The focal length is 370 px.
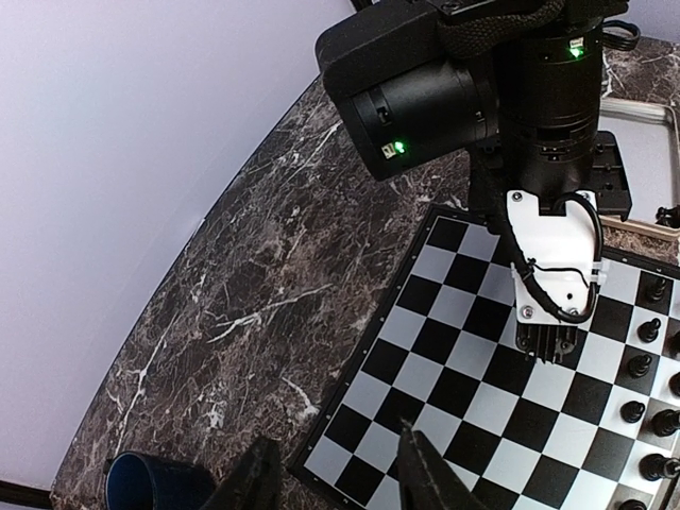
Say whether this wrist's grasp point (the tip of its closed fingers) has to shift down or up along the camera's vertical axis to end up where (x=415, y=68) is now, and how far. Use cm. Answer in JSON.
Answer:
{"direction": "up", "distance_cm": 12.5}

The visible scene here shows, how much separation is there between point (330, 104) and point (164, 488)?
21.92 inches

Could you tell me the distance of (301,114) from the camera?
577 mm

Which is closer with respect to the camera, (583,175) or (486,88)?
(486,88)

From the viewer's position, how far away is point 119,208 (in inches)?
18.63

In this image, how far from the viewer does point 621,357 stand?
197 mm

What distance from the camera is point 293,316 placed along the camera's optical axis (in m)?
0.376

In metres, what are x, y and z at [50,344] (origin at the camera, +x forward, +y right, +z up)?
(0.433, -0.430, -0.135)

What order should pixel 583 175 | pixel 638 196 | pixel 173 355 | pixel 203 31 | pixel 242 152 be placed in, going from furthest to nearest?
pixel 242 152 → pixel 203 31 → pixel 173 355 → pixel 638 196 → pixel 583 175

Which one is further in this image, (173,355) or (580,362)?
(173,355)

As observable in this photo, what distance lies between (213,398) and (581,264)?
1.210 feet

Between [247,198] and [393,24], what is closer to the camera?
[393,24]

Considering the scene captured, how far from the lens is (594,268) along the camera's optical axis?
0.152 metres

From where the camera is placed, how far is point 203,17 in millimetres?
461

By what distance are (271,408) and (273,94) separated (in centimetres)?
51.8

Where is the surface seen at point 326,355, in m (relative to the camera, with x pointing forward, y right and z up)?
(0.334, -0.004, -0.093)

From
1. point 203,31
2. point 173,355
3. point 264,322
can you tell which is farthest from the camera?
point 203,31

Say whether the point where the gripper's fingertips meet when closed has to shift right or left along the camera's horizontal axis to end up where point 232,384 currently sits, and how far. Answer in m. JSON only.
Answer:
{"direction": "left", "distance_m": 0.109}

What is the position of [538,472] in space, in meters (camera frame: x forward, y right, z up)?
(0.190, 0.140, -0.146)

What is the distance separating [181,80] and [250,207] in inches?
9.04

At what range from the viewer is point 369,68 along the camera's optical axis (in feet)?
0.397

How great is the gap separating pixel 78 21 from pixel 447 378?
1.944ft

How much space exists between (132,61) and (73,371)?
0.486 m

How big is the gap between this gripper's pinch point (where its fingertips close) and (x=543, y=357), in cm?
13.3

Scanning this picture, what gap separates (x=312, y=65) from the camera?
0.646 metres

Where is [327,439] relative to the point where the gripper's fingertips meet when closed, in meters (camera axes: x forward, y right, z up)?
(0.182, -0.005, -0.096)

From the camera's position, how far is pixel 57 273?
1.389ft
